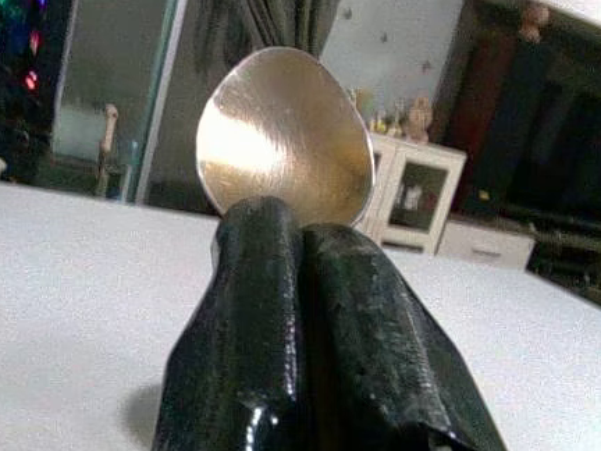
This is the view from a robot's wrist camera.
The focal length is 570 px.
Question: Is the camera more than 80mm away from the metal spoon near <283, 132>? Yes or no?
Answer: yes

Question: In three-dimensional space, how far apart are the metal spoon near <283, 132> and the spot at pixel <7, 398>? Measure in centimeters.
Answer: 27.6cm

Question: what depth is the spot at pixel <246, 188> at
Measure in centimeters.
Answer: 12.5cm

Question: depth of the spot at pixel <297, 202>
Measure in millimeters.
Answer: 125mm

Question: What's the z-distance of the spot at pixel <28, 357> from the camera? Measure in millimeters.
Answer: 361mm

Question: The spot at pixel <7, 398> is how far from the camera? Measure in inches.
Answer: 12.5in

